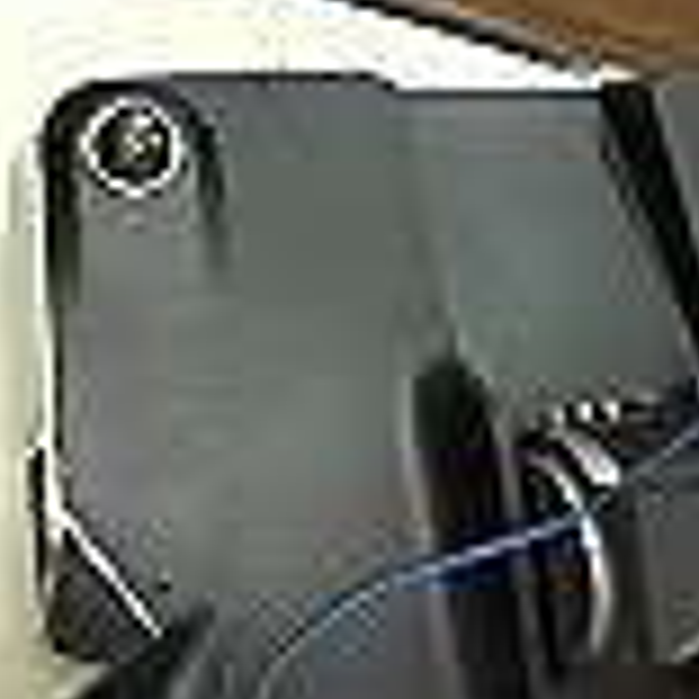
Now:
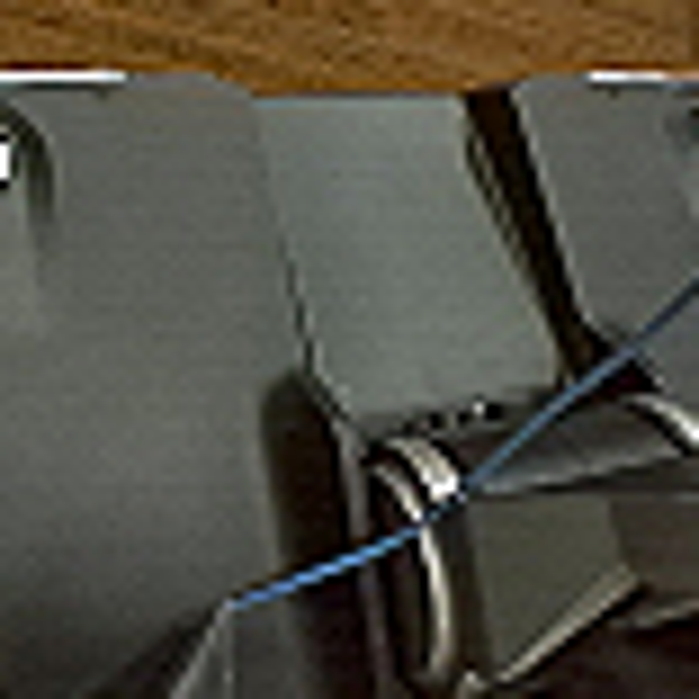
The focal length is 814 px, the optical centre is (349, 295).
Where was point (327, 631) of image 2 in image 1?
[480, 609]
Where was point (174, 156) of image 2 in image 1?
[331, 148]
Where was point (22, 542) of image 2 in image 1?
[196, 508]
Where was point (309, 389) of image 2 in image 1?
[461, 378]
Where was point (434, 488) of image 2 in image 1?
[595, 478]
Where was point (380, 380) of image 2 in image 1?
[520, 365]
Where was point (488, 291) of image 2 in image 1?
[623, 286]
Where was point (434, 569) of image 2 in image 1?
[596, 555]
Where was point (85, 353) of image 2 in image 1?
[251, 334]
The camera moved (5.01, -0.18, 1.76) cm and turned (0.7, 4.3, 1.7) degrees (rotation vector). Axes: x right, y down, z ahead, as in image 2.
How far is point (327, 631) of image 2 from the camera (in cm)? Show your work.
Match in image 1: (480, 609)
Lens distortion: small
Without the rotation = (480, 609) rotated by (-0.7, -4.3, -1.7) degrees = (428, 614)
Parallax in x = 428 - 327 = 101 px
Pixels from centre = 428 - 349 = 79 px
Depth = (focal length · move right - pixels from centre · move ahead) / parallax = (814 · 5.01 - 79 · 1.76) / 101 = (4078.14 - 139.04) / 101 = 3939.1 / 101 = 39.0 cm
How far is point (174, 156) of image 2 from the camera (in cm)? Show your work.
Match in image 1: (331, 148)
Lens distortion: small
Without the rotation = (331, 148) rotated by (-0.7, -4.3, -1.7) degrees = (266, 159)
Parallax in x = 266 - 174 = 92 px
Pixels from centre = 266 - 349 = -83 px
Depth = (focal length · move right - pixels from centre · move ahead) / parallax = (814 · 5.01 - (-83) · 1.76) / 92 = (4078.14 - (-146.08)) / 92 = 4224.22 / 92 = 45.9 cm
